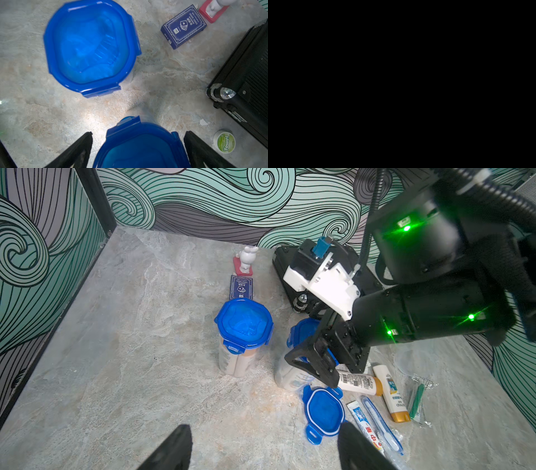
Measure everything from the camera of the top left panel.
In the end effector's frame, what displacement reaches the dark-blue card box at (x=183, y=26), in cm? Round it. right by 11 / up by 10 / forward by 19
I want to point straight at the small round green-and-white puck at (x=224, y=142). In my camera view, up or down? down
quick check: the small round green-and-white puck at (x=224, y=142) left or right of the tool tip right
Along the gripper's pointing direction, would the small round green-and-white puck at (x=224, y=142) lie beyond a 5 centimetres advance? Yes
